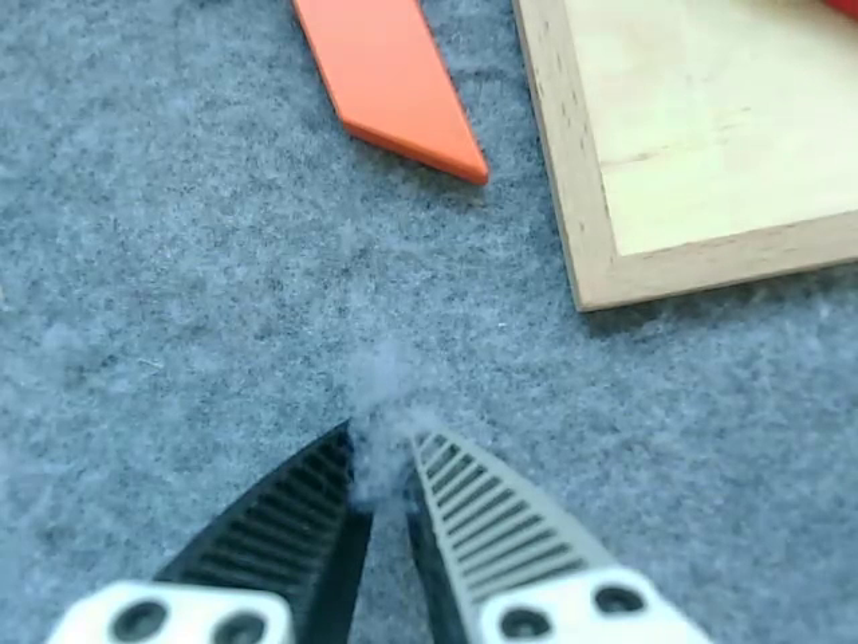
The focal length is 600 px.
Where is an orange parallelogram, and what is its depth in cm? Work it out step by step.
Position in the image: (390, 82)
Edge pixels: (337, 113), (446, 68)
Size in pixels = √((446 - 337)² + (113 - 68)²) = 118 px
Physical size ≈ 2.5 cm
Distance from the camera = focal length × physical size / size in pixels = 600 × 2.5 / 118 = 12.7 cm
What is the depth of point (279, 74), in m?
0.141
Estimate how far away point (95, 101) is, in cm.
14.5
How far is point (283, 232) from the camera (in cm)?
13.8
